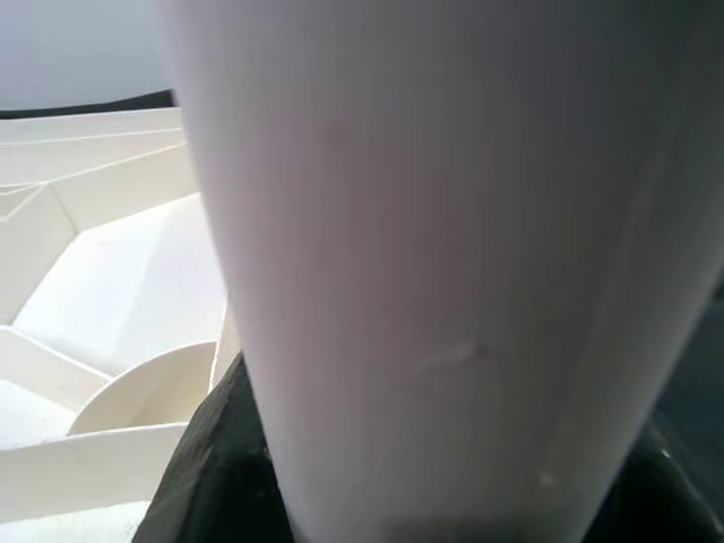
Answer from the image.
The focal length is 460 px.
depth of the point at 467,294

4.9 centimeters.

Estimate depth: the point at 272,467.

6.1 centimeters.

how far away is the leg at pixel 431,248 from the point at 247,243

2.2 centimeters.

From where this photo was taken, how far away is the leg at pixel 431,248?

4.7 centimeters.

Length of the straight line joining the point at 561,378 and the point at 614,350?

0.8 centimeters.

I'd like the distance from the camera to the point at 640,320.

5.5 centimeters.

